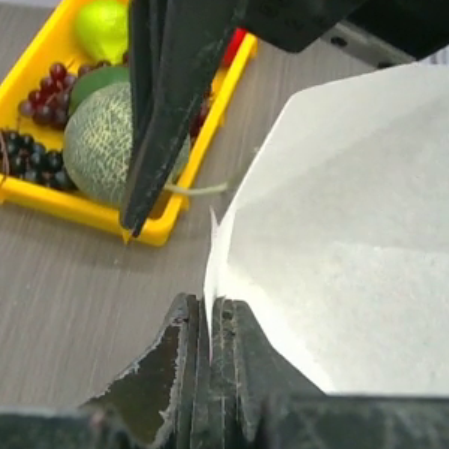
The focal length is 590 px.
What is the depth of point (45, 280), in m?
0.60
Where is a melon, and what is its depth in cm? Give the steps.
Position in the image: (96, 151)
Edges: (93, 199), (101, 89)
Apparent size = √((101 - 93)² + (199 - 89)²) = 110 px
True size ≈ 10.1 cm
Depth = focal length · true size / apparent size = 590 · 10.1 / 110 = 54.2 cm
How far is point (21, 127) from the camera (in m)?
0.68
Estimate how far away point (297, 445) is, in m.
0.03
